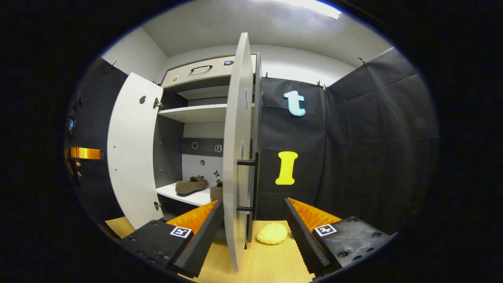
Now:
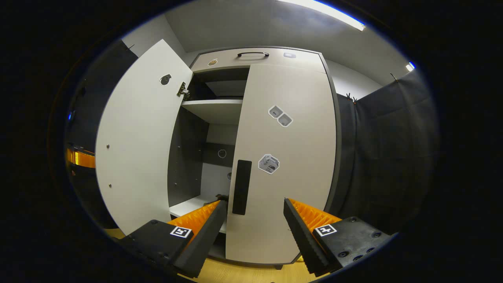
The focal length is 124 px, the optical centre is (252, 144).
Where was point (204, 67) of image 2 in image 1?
[170, 83]
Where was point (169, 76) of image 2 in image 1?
[144, 97]
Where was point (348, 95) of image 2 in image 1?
[318, 83]
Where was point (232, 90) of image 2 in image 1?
[196, 95]
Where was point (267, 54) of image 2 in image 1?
[211, 66]
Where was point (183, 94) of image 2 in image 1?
[157, 106]
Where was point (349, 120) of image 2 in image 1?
[318, 107]
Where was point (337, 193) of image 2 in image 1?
[310, 177]
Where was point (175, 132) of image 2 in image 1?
[156, 133]
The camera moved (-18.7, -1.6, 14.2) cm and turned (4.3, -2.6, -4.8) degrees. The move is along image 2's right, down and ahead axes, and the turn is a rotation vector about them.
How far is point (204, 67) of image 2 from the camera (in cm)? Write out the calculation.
Match in image 1: (170, 83)
Lens distortion: too large to triangulate
Estimated depth ~ 37.0 cm
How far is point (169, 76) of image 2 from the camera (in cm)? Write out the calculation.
Match in image 1: (144, 97)
Lens distortion: too large to triangulate
Estimated depth ~ 26.8 cm
